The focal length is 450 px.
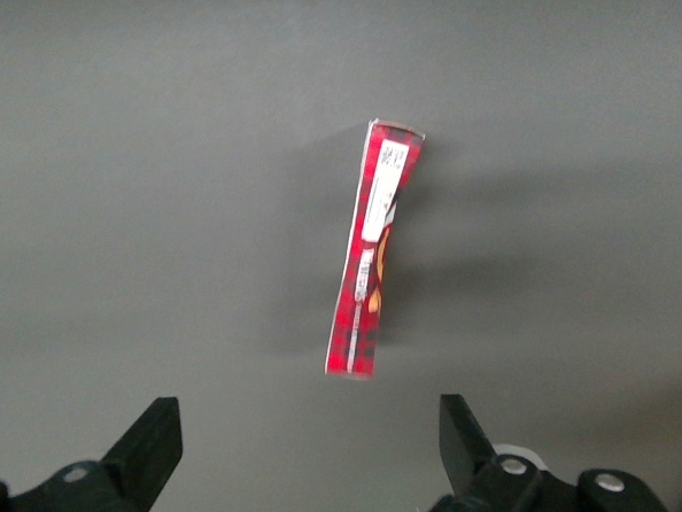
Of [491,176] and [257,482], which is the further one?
[257,482]

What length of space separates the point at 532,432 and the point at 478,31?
43.3cm

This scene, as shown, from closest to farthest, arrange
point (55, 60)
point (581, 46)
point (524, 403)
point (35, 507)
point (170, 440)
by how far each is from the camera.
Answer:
point (35, 507)
point (170, 440)
point (581, 46)
point (55, 60)
point (524, 403)

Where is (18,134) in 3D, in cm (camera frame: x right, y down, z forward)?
(-31.6, -11.9, 43.3)

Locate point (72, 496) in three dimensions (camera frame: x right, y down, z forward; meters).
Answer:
(-0.058, 0.052, 0.095)

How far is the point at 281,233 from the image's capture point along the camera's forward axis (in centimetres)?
45.2

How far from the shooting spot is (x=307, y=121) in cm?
41.6

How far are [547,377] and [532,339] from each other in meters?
0.052

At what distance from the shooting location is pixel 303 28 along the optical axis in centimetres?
39.1

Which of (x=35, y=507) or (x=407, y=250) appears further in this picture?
(x=407, y=250)

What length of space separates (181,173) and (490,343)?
1.203ft

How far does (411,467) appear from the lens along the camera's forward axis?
540 millimetres

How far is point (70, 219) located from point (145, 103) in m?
0.149

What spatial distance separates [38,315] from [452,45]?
51.7cm

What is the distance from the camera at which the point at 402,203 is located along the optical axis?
436 mm

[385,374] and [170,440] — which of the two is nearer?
[170,440]

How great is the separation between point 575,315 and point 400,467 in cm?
27.3

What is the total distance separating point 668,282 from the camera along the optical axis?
1.474 feet

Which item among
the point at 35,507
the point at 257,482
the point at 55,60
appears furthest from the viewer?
the point at 257,482

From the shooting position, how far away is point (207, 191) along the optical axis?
0.442m

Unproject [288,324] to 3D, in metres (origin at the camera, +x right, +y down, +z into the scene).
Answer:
(-0.057, 0.075, 0.486)

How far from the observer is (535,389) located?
1.629ft

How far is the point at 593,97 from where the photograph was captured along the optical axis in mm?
397
